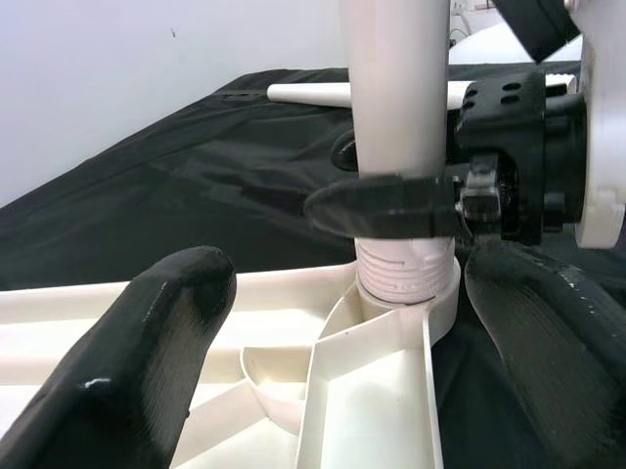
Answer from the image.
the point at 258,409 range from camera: 171 millimeters
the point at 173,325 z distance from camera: 67 millimeters
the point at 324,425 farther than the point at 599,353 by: 104 millimeters
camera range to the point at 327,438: 159 millimeters
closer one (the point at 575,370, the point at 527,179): the point at 575,370
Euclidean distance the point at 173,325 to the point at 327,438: 117 millimeters
